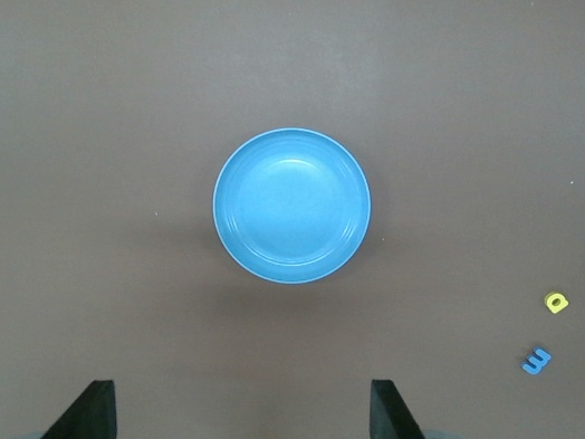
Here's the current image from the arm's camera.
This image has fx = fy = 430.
| depth at the spot at pixel (247, 181) | 55.4 centimeters |
| depth at the blue plate at (290, 206) | 56.0 centimeters |
| depth at the spot at pixel (65, 156) | 55.3 centimeters |
| depth at the spot at pixel (442, 112) | 54.9 centimeters |
| depth at the spot at pixel (497, 64) | 54.0 centimeters |
